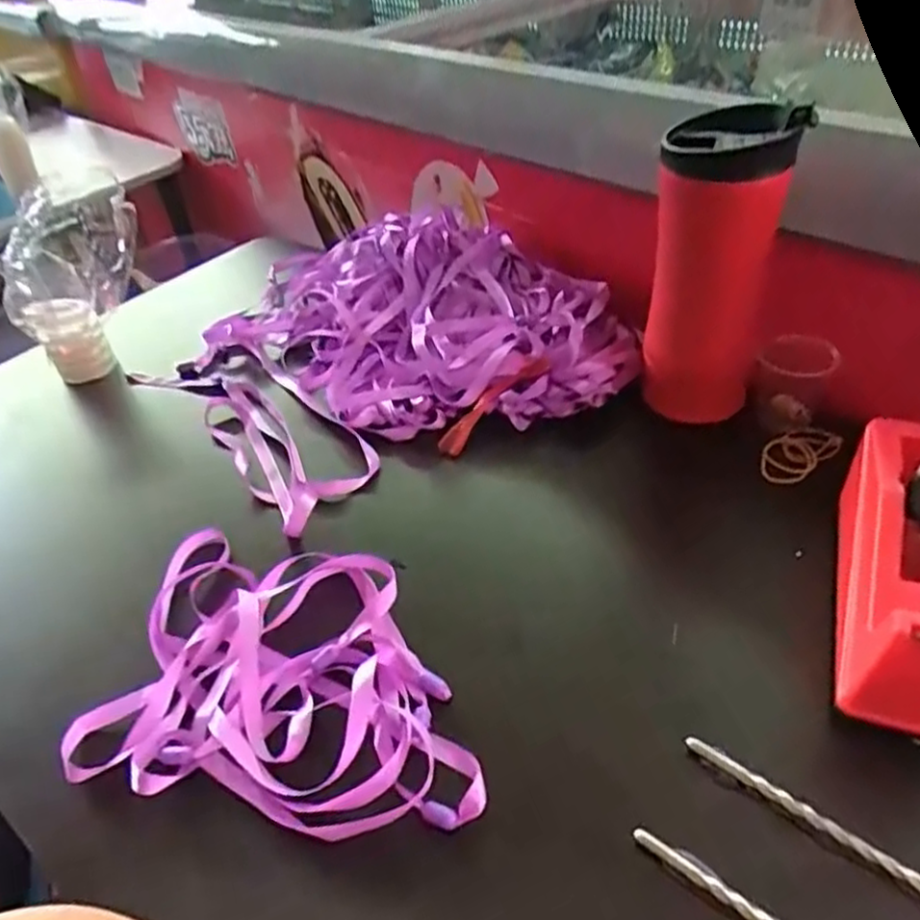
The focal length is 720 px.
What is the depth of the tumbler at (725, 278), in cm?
46.4
